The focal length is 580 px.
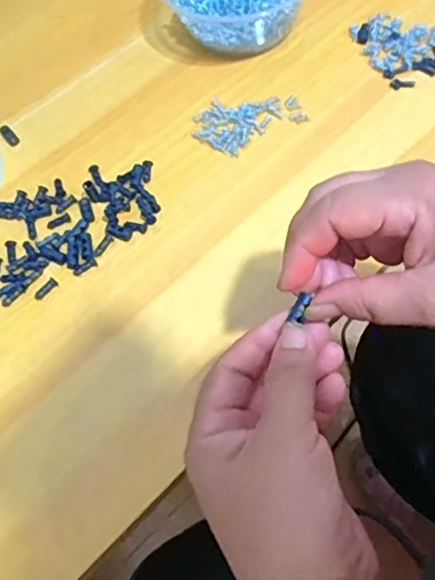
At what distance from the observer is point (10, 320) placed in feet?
1.295

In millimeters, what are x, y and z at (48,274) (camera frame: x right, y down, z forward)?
(-113, -12, 405)

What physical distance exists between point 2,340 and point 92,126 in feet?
0.581

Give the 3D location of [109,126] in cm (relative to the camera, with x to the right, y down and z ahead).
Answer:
(-8.4, -12.9, 45.2)

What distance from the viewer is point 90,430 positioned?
1.164 feet

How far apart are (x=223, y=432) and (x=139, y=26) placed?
39.1 cm

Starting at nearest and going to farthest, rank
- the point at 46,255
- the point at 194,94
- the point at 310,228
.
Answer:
the point at 310,228 → the point at 46,255 → the point at 194,94

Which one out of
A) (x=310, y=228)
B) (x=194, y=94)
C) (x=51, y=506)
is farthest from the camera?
(x=194, y=94)

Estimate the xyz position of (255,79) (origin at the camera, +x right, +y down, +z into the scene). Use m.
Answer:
(0.031, -0.172, 0.461)

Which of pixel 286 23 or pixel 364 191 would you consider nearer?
pixel 364 191

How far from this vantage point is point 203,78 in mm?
463

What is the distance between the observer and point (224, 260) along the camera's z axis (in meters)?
0.392

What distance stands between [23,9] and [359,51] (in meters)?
0.311

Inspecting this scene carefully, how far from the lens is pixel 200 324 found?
0.375 meters

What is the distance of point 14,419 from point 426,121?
1.158 feet

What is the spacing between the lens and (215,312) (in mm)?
378

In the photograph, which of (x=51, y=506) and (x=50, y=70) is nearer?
(x=51, y=506)

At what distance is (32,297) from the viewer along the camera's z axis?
15.73 inches

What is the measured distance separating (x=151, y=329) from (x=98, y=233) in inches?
3.31

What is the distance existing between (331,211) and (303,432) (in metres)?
0.091

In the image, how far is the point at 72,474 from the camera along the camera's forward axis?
346 millimetres

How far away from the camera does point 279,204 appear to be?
40.5cm

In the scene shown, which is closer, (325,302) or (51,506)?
(325,302)
